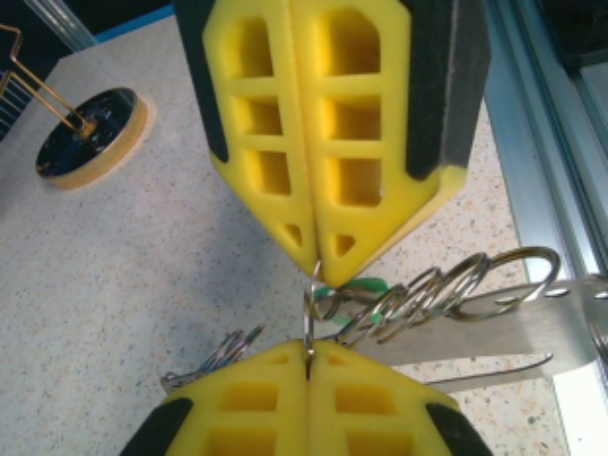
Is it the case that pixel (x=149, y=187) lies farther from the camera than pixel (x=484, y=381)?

Yes.

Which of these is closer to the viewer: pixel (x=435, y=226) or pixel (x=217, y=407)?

Pixel (x=217, y=407).

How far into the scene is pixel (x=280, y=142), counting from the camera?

2.8 in.

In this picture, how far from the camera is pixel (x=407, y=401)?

2.5 in.

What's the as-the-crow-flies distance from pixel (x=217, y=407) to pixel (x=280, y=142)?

1.9 in.

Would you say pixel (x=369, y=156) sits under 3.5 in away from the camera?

Yes.

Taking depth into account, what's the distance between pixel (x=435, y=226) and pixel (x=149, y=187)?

11.3 in.

